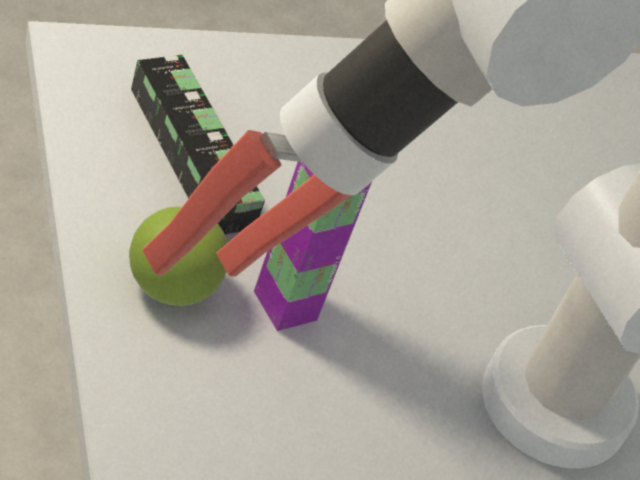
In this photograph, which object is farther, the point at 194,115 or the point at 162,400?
the point at 194,115

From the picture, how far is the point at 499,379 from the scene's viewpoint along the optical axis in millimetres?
1259

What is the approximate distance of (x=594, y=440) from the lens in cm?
124.0

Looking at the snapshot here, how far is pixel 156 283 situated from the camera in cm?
122.5

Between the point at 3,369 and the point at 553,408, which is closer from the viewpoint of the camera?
the point at 553,408

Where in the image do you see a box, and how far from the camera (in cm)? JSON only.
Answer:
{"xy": [188, 130], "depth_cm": 136.0}

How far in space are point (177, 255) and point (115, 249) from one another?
1.374ft

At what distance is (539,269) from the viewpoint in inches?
55.56

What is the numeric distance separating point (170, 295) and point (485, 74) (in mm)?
504

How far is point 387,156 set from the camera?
861 millimetres

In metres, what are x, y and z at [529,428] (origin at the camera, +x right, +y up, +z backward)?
(0.172, -0.155, -1.235)

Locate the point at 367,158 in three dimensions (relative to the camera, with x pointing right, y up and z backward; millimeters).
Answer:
(27, 46, -851)

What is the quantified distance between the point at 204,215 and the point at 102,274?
0.427 meters

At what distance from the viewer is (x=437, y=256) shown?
1389 mm

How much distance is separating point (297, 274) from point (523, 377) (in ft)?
0.700

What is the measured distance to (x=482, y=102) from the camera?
1557 millimetres

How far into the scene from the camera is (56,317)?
206.4 centimetres

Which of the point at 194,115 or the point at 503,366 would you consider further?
the point at 194,115
